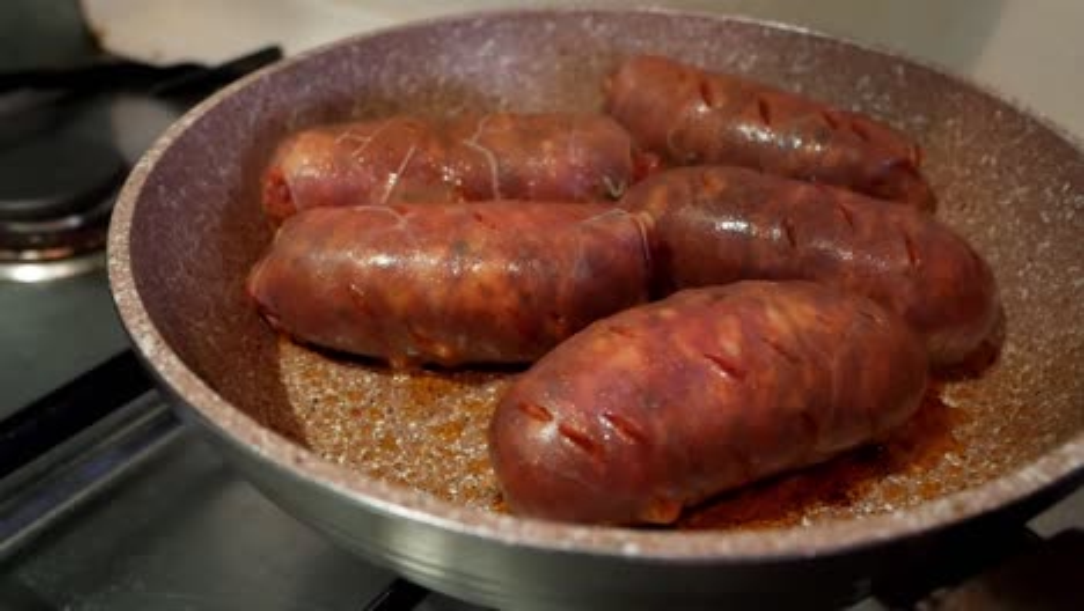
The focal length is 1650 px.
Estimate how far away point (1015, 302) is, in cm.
45.8
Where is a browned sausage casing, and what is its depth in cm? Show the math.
Location: (702, 399)
Endpoints: (494, 459), (916, 339)
Size in the image = √((916 - 494)² + (459 - 339)²) = 439 px
Actual size ≈ 10.3 cm
Depth = focal length × actual size / size in the image = 1650 × 10.3 / 439 = 38.7 cm
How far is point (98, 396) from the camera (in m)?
0.447
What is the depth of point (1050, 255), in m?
0.456
